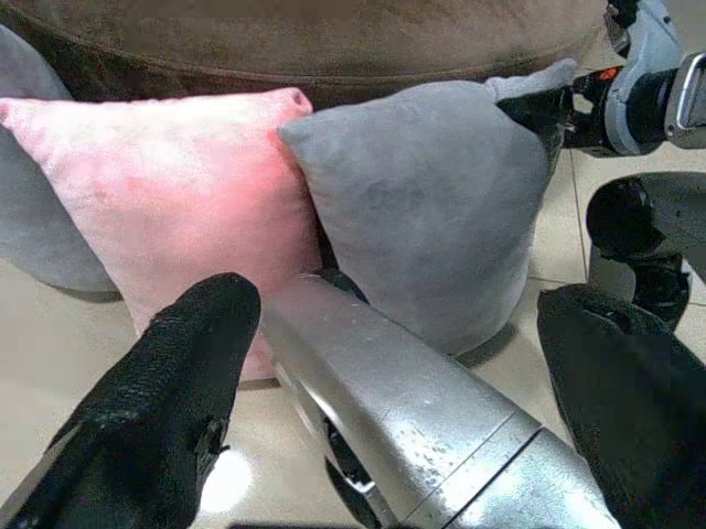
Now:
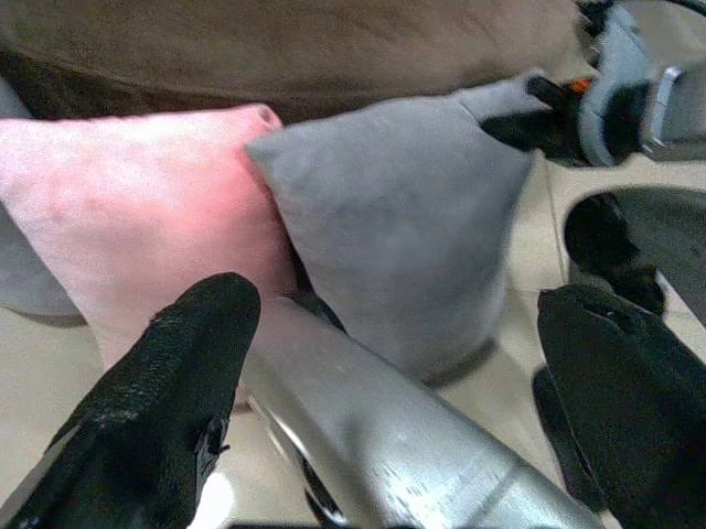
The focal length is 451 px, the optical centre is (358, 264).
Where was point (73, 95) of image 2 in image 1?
[113, 78]
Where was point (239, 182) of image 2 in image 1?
[272, 163]
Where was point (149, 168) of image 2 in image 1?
[186, 148]
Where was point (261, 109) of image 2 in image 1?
[294, 93]
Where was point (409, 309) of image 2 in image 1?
[432, 290]
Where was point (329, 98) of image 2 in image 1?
[358, 82]
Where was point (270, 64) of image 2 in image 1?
[302, 48]
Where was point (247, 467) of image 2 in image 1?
[269, 441]
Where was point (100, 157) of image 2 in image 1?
[140, 137]
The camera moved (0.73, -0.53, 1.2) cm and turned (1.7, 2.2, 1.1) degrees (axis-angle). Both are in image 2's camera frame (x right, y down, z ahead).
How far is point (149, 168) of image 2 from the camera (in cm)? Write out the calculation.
In image 1: (186, 148)
Lens distortion: small
Without the rotation = (186, 148) rotated by (-1.7, -2.2, -1.1) degrees = (165, 164)
Shift in x = 165 - 149 = 16 px
Pixels from centre = 165 - 358 = -193 px
Depth = (focal length * move right - pixels from centre * move ahead) / shift = (451 * 0.73 - (-193) * 1.2) / 16 = (329.23 - (-231.6)) / 16 = 560.83 / 16 = 35.1 cm
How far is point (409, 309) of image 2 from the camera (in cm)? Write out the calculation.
In image 1: (432, 290)
Lens distortion: small
Without the rotation = (432, 290) rotated by (-1.7, -2.2, -1.1) degrees = (415, 302)
Shift in y = 302 - 309 = -7 px, too small to triangulate
Depth by eye ~ 45.2 cm
